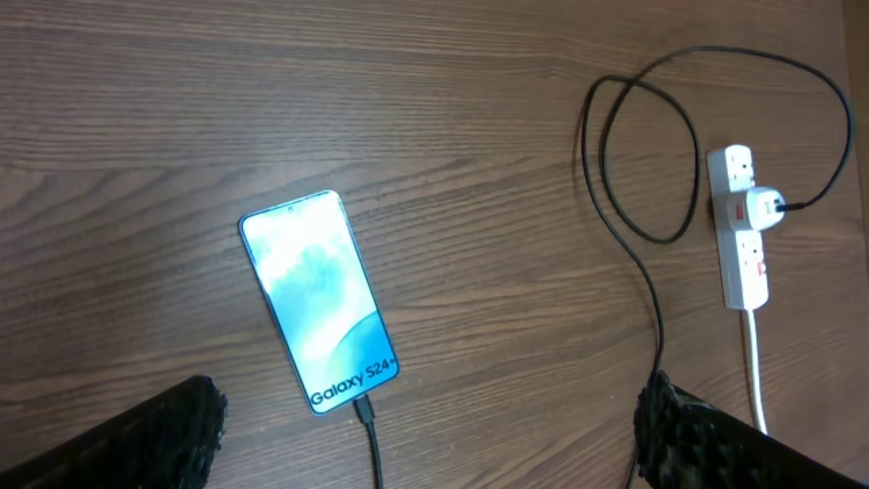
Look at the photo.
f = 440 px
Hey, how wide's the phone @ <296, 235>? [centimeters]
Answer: About 7.3 centimeters.
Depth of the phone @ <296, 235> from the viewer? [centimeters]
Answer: About 32.5 centimeters.
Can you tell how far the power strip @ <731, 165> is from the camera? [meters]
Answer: About 0.539 meters.
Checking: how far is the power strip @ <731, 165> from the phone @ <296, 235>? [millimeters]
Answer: About 521 millimeters.
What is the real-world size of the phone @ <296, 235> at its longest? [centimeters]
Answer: About 15.7 centimeters.
